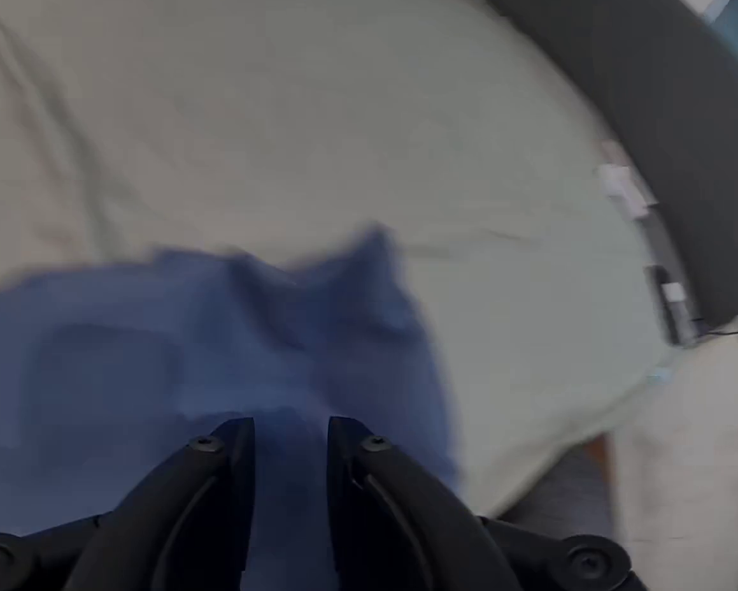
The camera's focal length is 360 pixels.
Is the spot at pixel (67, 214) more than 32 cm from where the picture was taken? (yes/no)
no
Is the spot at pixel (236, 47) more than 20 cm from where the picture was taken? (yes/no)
yes
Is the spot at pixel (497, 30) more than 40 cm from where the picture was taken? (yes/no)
yes
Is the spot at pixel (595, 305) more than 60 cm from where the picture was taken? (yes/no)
no
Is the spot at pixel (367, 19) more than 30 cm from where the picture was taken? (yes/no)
yes
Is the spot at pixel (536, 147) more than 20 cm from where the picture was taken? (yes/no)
yes
